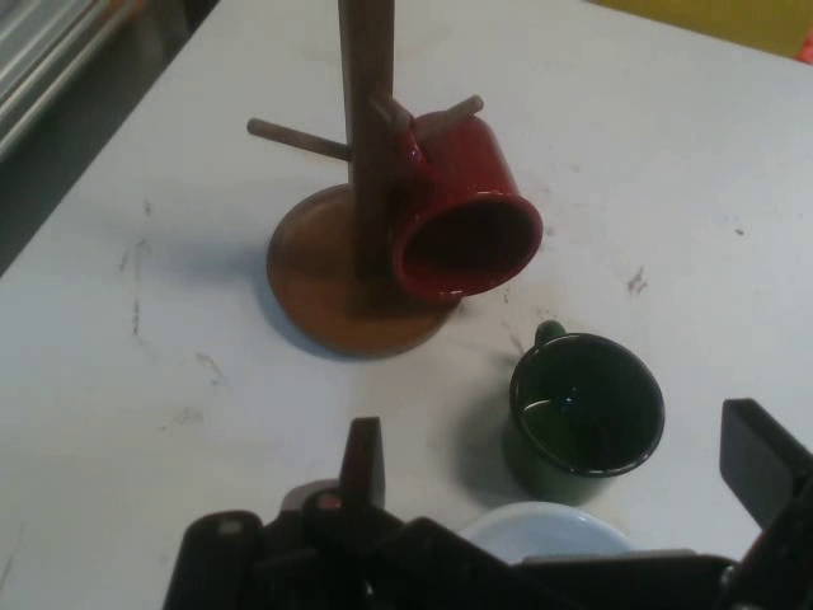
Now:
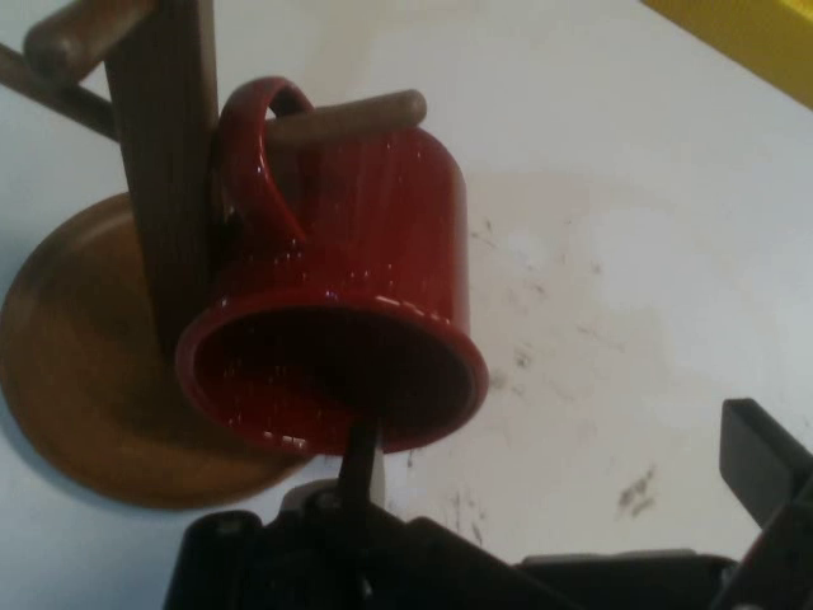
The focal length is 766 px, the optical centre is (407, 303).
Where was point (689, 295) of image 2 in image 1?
[635, 167]
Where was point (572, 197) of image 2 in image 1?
[547, 130]
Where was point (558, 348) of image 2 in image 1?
[567, 219]
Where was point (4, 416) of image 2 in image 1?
[289, 332]
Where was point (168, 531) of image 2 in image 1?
[395, 364]
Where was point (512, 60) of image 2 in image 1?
[482, 55]
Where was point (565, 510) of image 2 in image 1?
[599, 301]
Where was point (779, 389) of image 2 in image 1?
[704, 205]
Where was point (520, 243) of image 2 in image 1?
[525, 166]
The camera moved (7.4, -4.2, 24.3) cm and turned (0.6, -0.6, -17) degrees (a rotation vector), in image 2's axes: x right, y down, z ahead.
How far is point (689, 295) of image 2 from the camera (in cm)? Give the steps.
In image 1: (635, 167)
Lens distortion: small
Without the rotation = (635, 167) rotated by (-0.6, 0.6, 17) degrees = (672, 249)
Parallax in y = 249 - 295 = -46 px
Pixels from centre = 249 - 303 = -54 px
Depth = (focal length * move down - pixels from centre * move ahead) / parallax = (766 * (-4.2) - (-54) * 24.3) / (-46) = (-3217.2 - (-1312.2)) / (-46) = -1905 / (-46) = 41.4 cm
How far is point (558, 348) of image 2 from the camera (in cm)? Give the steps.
In image 1: (567, 219)
Lens distortion: small
Without the rotation = (567, 219) rotated by (-0.6, 0.6, 17) degrees = (592, 278)
Parallax in y = 278 - 348 = -70 px
Pixels from centre = 278 - 303 = -25 px
Depth = (focal length * move down - pixels from centre * move ahead) / parallax = (766 * (-4.2) - (-25) * 24.3) / (-70) = (-3217.2 - (-607.5)) / (-70) = -2609.7 / (-70) = 37.3 cm
